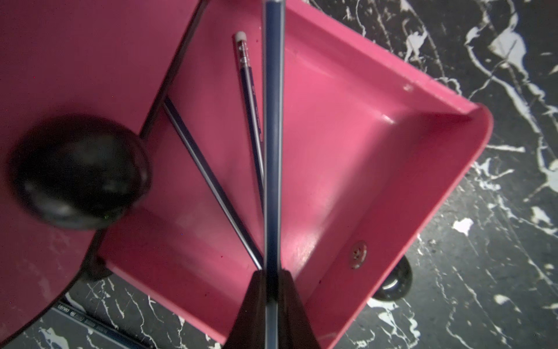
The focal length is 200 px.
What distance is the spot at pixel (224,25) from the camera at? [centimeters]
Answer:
It's roughly 12.0 cm from the lens.
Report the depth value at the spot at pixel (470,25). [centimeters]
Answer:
It's 11.0 cm away.
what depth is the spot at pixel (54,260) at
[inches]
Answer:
It's about 3.3 in away.
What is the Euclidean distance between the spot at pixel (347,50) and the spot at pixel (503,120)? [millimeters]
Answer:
Roughly 105 mm.
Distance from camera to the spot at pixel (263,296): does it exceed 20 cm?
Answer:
No.
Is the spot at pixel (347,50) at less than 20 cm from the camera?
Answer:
Yes.
